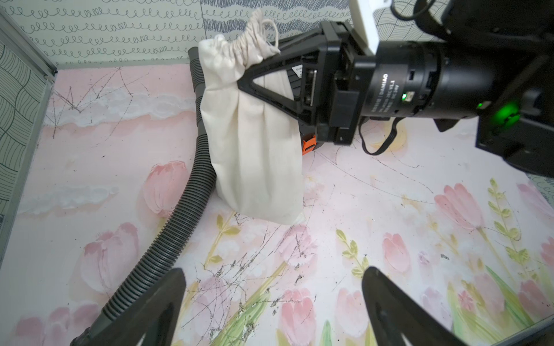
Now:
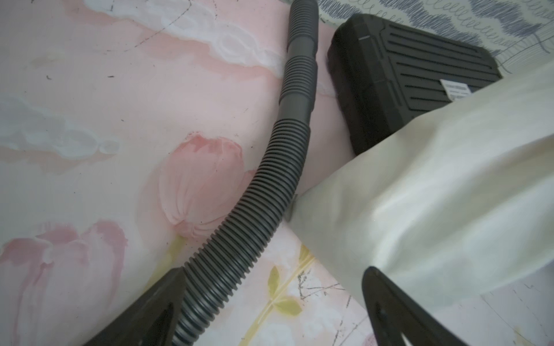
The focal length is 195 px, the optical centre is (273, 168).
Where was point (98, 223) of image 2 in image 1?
[120, 225]
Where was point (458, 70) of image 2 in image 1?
hidden
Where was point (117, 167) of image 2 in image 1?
[121, 198]
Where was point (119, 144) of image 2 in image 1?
[118, 187]
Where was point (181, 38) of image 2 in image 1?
[133, 118]
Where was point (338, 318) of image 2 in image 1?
[264, 228]
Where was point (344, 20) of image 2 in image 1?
hidden
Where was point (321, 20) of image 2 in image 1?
hidden
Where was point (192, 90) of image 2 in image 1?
[147, 143]
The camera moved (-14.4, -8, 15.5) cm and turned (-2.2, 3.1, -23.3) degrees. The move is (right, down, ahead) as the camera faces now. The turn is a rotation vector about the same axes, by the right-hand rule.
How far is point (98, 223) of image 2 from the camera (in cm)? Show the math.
Match in image 1: (120, 225)
Lens distortion: small
With the camera's turn undone = (120, 225) rotated by (2.2, -3.1, 23.3) degrees = (94, 150)
Parallax in y = 150 - 223 = -73 px
Pixels from centre = 150 - 168 = -18 px
Depth = (focal length * move down - pixels from centre * move ahead) / parallax = (195 * (-8) - (-18) * 15.5) / (-73) = (-1560 - (-279)) / (-73) = -1281 / (-73) = 17.5 cm
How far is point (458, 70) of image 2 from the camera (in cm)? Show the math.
Match in image 1: hidden, so can't triangulate
Depth ≈ 31.9 cm
